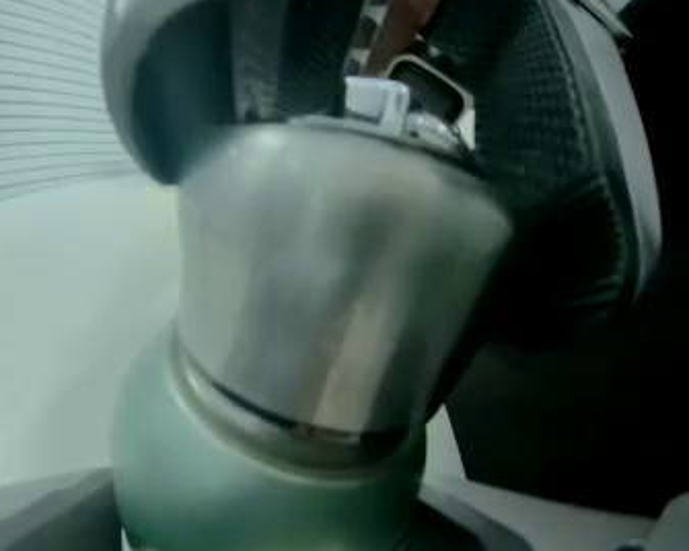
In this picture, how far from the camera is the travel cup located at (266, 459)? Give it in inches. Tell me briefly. The travel cup located at (266, 459) lies at roughly 2.3 in from the camera.
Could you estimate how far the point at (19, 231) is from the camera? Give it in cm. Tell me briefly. The camera is separated from the point at (19, 231) by 22.9 cm.
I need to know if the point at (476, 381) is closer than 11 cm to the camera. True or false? False
